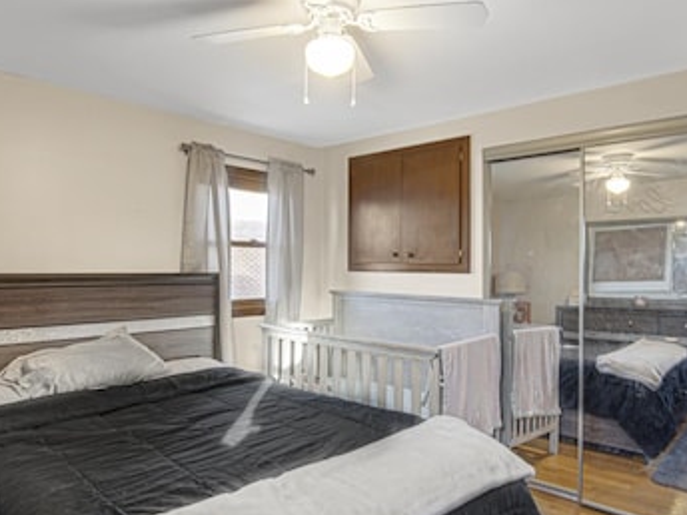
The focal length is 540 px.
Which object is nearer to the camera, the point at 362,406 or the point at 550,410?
the point at 362,406

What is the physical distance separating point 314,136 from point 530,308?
204 cm

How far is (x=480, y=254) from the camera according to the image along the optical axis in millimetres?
3583

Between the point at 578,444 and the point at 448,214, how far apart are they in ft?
5.42

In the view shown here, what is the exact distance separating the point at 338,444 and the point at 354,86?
1.76m

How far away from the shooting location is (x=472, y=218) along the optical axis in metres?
3.63

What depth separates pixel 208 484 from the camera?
1733 mm

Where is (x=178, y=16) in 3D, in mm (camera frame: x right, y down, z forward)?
(-672, -981, 2188)

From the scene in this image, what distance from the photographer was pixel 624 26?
2253 mm

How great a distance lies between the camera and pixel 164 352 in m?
3.33

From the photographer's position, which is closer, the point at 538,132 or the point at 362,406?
the point at 362,406

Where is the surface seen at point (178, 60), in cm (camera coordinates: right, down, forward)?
(-82, -98, 266)

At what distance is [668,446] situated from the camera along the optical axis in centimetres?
296

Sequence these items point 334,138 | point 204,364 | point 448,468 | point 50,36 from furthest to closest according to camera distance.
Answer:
point 334,138, point 204,364, point 50,36, point 448,468

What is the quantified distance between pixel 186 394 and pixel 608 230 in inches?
99.2

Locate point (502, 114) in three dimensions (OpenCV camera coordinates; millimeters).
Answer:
(1022, -921, 3474)

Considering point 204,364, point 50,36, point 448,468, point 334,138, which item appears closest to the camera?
point 448,468

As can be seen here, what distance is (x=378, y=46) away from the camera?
8.12 feet

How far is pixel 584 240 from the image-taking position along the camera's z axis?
3.20m

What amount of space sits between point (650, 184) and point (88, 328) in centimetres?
322

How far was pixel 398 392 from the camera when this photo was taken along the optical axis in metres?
3.09

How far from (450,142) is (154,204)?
2021 millimetres

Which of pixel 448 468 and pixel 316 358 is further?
pixel 316 358
